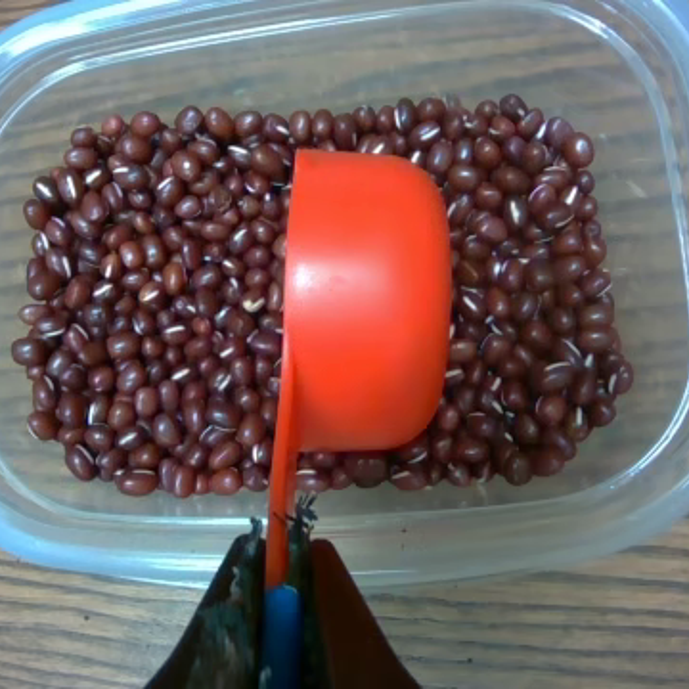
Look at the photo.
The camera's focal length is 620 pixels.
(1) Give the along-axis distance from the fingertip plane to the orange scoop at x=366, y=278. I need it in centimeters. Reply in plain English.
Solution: Looking down the gripper's axis, the fingertips are behind the orange scoop at x=366, y=278 by 2 centimeters.
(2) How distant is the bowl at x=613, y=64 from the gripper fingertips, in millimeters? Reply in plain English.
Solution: Straight-line range from the fingertips to the bowl at x=613, y=64: 169 millimeters.
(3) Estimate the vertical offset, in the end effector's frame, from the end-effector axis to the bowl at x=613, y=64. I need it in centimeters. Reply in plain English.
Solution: For the arm to point straight at the bowl at x=613, y=64, its up/down shift in the gripper frame is 7 centimeters up.
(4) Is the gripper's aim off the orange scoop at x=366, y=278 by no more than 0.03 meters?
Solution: No.
